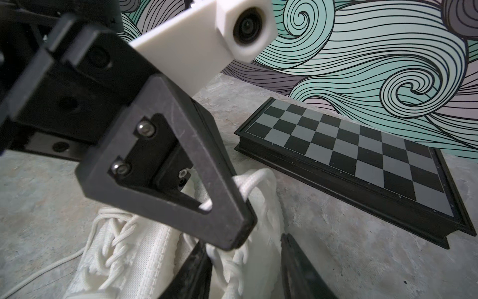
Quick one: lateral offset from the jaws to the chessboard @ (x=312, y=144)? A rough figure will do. Right 4 in.
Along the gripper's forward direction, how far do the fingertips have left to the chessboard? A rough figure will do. 8 in.
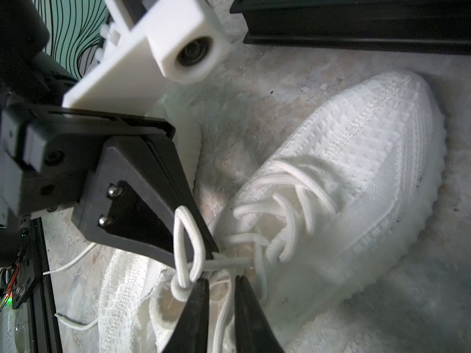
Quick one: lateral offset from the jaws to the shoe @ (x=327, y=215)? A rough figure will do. Right 2 in.
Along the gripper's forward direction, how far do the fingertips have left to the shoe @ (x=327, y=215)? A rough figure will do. 1 in.
